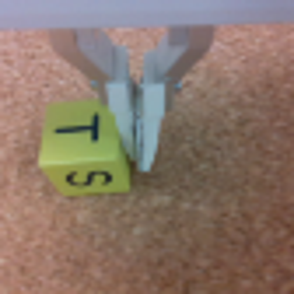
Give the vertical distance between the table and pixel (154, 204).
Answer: 0.0 cm
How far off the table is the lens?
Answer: 17.0 cm
